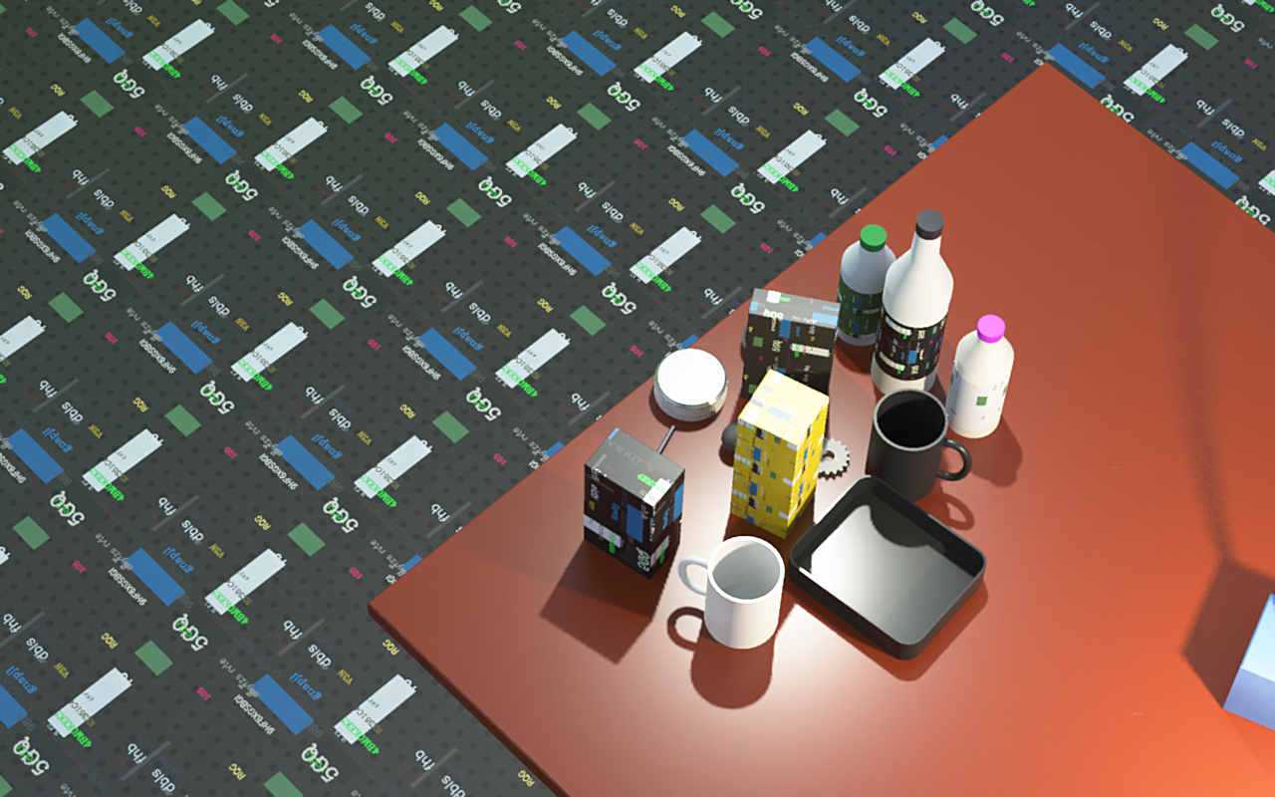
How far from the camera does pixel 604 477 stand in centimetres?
308.9

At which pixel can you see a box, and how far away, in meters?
(789, 340), 3.220 meters

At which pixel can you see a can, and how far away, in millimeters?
[690, 385], 3305 millimeters

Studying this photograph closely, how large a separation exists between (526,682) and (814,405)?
17.29 inches

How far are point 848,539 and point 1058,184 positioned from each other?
58.6 centimetres

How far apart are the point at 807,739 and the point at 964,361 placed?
0.47 metres

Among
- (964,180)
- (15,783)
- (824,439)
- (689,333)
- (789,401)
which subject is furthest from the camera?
(689,333)

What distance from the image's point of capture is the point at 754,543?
122.73 inches

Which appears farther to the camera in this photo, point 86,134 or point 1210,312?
point 86,134

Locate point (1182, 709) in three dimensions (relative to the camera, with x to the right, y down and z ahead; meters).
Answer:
(0.600, 0.342, 3.127)

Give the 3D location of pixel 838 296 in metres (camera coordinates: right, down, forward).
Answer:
(0.236, -0.120, 3.344)

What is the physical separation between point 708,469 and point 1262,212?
1.50 m

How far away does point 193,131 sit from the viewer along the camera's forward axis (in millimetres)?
4472

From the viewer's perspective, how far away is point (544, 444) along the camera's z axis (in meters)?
4.17

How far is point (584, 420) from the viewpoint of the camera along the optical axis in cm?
419.1

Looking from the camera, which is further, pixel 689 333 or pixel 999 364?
pixel 689 333

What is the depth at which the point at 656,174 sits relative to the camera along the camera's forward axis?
4.44 meters

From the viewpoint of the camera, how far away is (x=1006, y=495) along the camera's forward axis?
10.739 feet

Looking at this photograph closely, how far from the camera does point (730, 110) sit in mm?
4518
